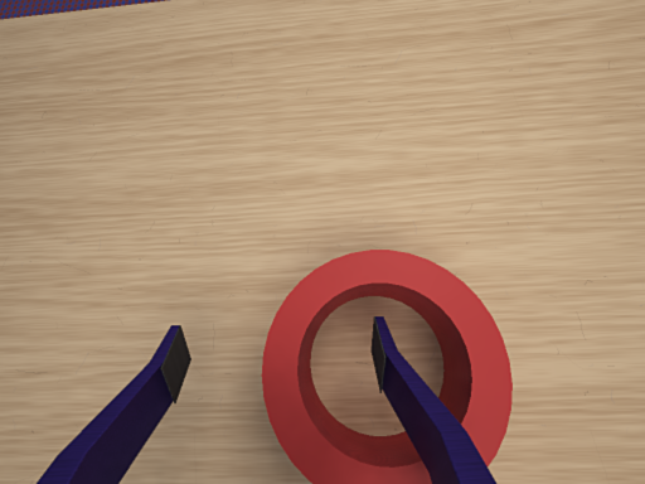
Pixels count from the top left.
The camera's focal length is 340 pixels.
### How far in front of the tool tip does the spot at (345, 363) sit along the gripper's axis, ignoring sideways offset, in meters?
0.014 meters.

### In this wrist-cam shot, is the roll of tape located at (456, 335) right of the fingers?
Yes.

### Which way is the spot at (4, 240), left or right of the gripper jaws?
Left.

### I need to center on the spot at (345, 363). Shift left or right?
Right.

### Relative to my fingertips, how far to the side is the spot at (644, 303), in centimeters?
Right 20.4 centimeters.

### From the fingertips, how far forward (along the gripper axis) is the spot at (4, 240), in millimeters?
101 millimeters.

